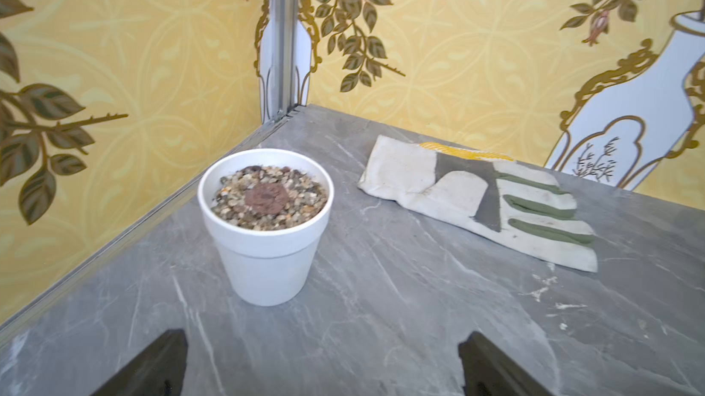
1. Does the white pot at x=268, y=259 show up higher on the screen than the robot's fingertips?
Yes.
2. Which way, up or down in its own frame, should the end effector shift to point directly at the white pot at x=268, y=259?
It's down.
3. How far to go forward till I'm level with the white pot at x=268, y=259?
7.8 cm.
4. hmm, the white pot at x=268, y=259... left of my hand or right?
From what I can see, left.
